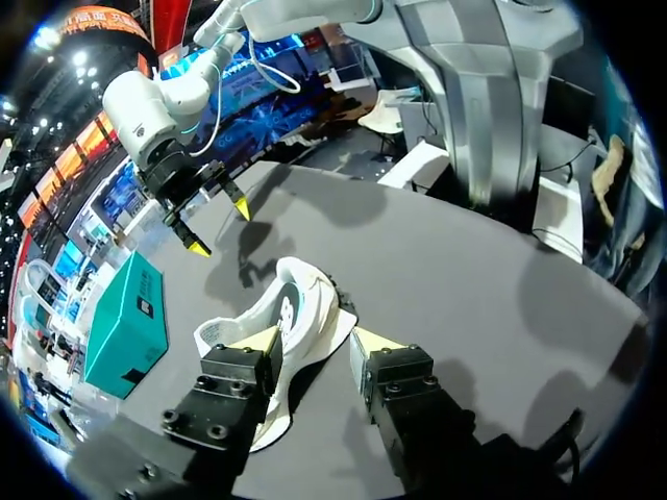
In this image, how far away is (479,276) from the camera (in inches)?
9.69

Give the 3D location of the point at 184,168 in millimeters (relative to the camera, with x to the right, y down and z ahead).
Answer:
(-183, -105, 230)

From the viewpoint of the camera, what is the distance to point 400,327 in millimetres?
254

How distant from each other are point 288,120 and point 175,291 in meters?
2.502

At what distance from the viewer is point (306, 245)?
0.424 m

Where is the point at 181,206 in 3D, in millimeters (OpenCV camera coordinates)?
(-231, -68, 295)

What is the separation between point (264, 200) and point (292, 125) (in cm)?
228.0

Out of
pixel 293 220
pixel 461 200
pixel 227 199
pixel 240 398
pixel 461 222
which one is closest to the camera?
pixel 240 398

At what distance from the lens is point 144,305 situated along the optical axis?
0.401 m

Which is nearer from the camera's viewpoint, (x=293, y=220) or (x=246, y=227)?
(x=293, y=220)

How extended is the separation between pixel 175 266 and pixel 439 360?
0.763 metres

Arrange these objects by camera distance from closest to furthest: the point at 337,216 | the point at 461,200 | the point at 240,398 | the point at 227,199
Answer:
the point at 240,398 < the point at 337,216 < the point at 461,200 < the point at 227,199

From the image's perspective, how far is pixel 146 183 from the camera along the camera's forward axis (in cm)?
21.2

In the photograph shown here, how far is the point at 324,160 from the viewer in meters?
2.471

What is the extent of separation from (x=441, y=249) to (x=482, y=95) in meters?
0.406

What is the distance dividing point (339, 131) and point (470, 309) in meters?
3.381

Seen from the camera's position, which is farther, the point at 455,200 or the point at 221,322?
the point at 455,200

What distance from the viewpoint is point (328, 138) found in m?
2.993

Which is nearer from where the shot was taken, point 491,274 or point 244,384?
point 244,384

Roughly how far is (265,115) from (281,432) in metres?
2.725

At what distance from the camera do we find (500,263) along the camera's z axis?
0.789 feet

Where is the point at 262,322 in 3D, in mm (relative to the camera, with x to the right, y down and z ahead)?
(-79, 90, 253)

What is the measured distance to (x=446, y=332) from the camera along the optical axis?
0.733 ft
